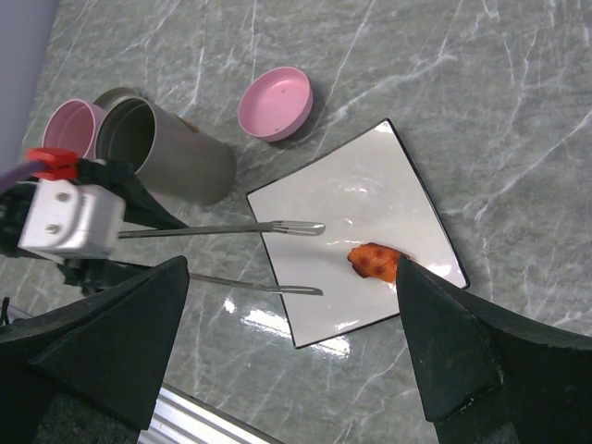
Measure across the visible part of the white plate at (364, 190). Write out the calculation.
Physical span ~ 21.1 cm
Edges: (274, 272), (430, 201)
Span in pixels = sqrt((430 - 274)**2 + (272 - 201)**2) = 171 px
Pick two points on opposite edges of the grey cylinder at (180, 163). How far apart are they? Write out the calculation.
Physical span ~ 18.3 cm
Edges: (105, 119), (228, 192)
Span in pixels = sqrt((228 - 105)**2 + (192 - 119)**2) = 143 px
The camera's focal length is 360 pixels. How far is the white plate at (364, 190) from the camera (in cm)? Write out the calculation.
Depth = focal length * physical span / span in pixels = 360 * 21.1 / 171 = 44.4 cm
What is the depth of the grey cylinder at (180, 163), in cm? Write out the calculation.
Depth = focal length * physical span / span in pixels = 360 * 18.3 / 143 = 46.1 cm
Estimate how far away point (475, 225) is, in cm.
40.0
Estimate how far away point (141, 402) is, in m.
0.107
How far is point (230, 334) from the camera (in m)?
0.508
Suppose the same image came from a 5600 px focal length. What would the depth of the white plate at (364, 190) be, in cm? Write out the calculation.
Depth = focal length * physical span / span in pixels = 5600 * 21.1 / 171 = 691.0 cm
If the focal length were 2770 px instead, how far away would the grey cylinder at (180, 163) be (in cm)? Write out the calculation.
Depth = focal length * physical span / span in pixels = 2770 * 18.3 / 143 = 354.5 cm
